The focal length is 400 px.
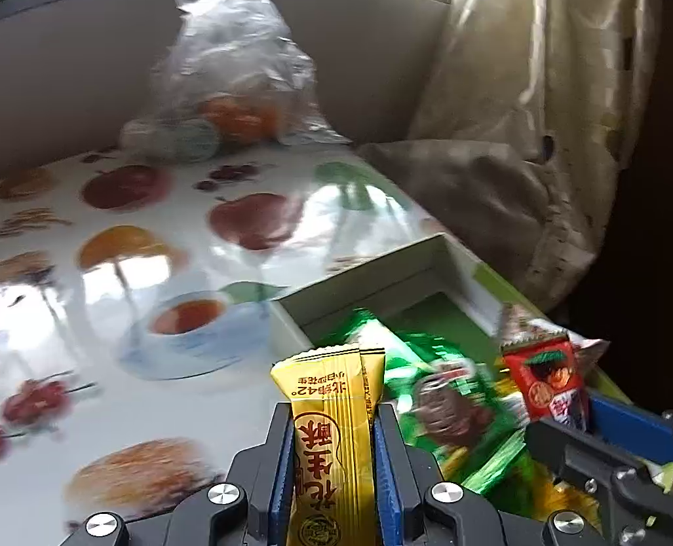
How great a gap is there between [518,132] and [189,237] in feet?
1.794

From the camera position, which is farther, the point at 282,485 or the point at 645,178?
the point at 645,178

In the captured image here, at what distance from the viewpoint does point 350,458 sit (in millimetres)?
103

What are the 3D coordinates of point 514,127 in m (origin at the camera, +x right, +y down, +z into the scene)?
(0.295, -0.249, 0.597)

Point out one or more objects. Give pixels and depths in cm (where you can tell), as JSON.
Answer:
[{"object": "red pack", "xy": [548, 383], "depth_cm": 13.8}, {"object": "box", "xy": [371, 272], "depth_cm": 26.6}, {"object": "pale curtain", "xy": [561, 39], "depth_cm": 45.3}, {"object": "clear plastic bag", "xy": [234, 71]}, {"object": "table", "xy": [4, 282], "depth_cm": 24.3}, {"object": "yellow snack pack", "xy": [335, 465], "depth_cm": 10.2}]

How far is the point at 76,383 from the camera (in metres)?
0.197

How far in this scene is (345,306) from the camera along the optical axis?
269 millimetres

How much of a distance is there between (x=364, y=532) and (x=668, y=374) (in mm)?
914

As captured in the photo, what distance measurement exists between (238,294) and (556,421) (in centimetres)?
21.2

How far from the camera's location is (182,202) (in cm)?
34.6

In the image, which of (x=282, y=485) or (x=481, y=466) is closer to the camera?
(x=282, y=485)

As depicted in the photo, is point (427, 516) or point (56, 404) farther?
point (56, 404)

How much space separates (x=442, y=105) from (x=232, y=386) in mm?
591

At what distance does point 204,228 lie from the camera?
320 millimetres

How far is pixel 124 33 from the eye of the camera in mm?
374

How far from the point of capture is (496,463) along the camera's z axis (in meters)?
0.157

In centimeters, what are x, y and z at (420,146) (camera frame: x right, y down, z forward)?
(13.3, -20.4, 61.3)

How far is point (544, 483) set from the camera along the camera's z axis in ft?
0.515
